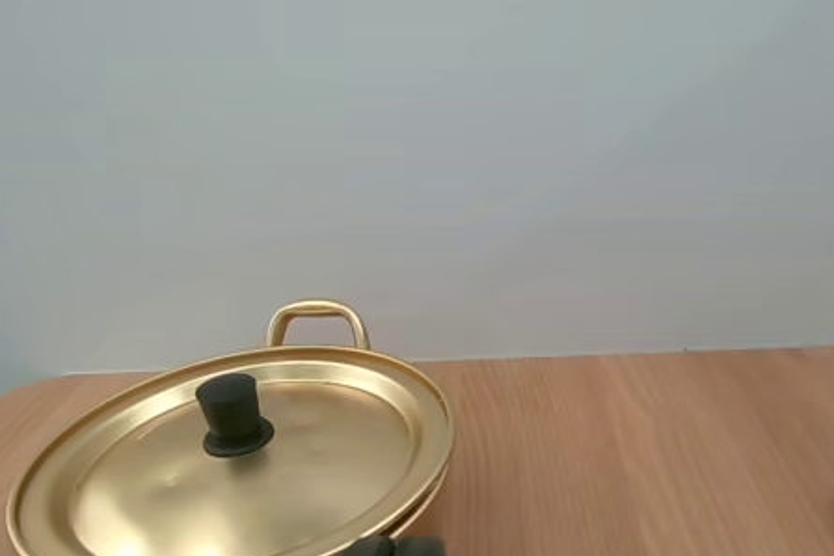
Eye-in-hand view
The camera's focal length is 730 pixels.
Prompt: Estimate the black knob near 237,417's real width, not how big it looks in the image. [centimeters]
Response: Roughly 2 centimetres

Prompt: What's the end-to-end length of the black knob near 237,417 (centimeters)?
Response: Roughly 3 centimetres

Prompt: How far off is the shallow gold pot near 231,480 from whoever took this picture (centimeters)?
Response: Roughly 26 centimetres

